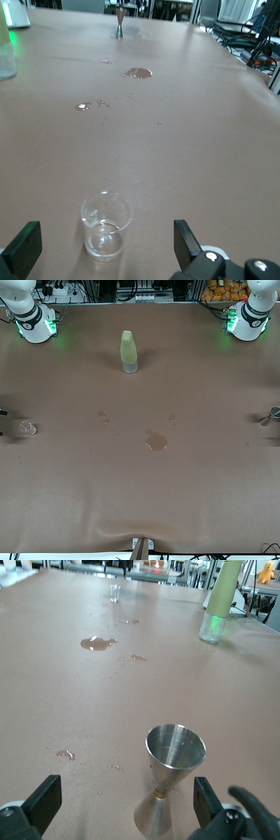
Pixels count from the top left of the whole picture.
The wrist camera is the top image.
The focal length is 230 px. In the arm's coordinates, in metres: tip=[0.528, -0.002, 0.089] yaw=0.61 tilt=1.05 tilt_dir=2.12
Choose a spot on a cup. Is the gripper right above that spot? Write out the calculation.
Cup: pixel (104, 225)
Going straight down, the gripper lands at: (102, 279)
Gap right in the image ≈ -0.001 m
Gap up in the image ≈ 0.060 m
Image right, in the arm's axes = (cos(yaw), sin(yaw)) = (cos(0.61), sin(0.61)) = (0.820, 0.573)
Image up, in the arm's axes = (-sin(yaw), cos(yaw)) = (-0.573, 0.820)
Move = gap right × image right + gap up × image up = -0.001 × (0.820, 0.573) + 0.060 × (-0.573, 0.820) = (-0.035, 0.049) m
New position = tip + move = (0.528, -0.002) + (-0.035, 0.049) = (0.493, 0.047) m
Length of the move = √((-0.035)² + 0.049²) = 0.060 m
Lined up (within 0.02 m)? 0.060 ≥ 0.02, so no
